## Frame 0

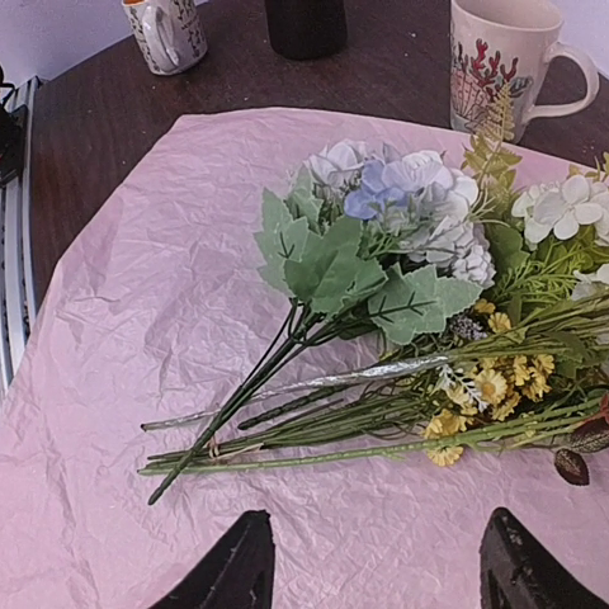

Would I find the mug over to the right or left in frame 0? right
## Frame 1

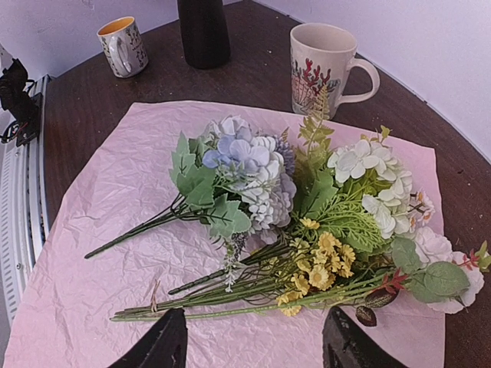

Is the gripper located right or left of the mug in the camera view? left
